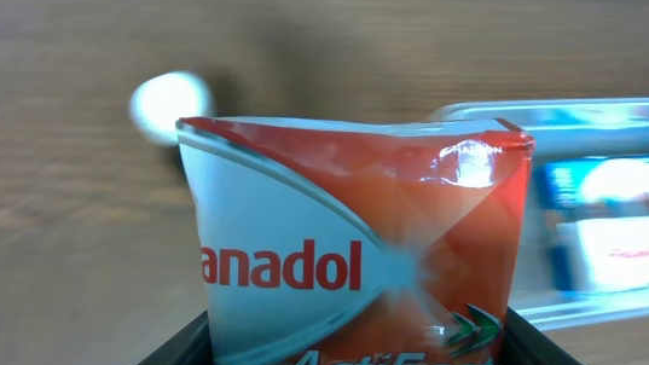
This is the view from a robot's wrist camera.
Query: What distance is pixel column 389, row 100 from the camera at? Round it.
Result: 0.34m
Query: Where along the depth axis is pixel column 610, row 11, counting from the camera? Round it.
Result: 0.40m
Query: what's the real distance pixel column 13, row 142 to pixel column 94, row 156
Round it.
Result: 0.05m
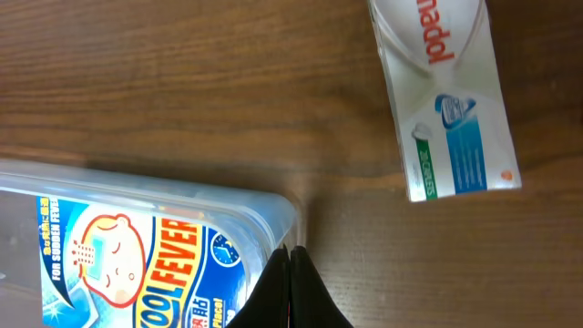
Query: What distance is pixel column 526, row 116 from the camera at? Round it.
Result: 0.16m
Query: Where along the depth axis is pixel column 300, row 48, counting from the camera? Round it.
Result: 0.19m
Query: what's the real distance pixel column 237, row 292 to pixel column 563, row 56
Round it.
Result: 0.22m
